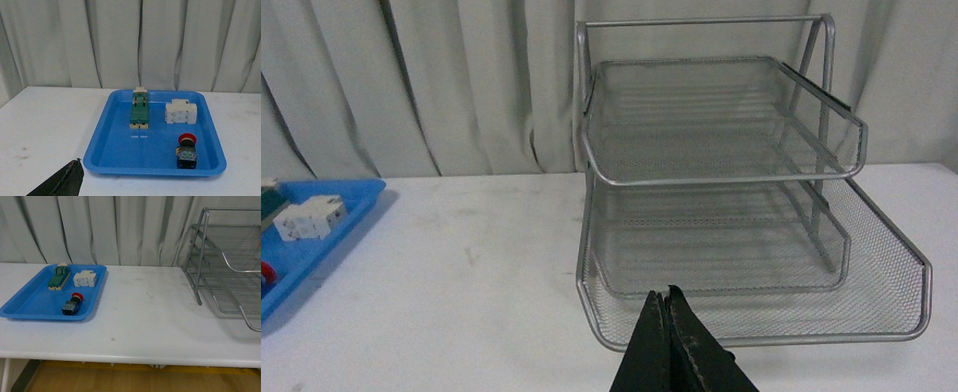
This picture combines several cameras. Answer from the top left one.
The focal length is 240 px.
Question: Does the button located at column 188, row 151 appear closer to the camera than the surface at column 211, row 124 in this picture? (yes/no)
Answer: yes

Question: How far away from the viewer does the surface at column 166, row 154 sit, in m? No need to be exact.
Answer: roughly 0.49 meters

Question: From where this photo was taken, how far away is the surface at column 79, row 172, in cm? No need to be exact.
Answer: roughly 10 centimeters

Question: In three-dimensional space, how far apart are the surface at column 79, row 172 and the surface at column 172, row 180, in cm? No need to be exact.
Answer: roughly 37 centimeters

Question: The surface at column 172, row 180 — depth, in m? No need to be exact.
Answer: roughly 0.43 meters

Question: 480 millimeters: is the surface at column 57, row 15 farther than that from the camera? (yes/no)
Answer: yes

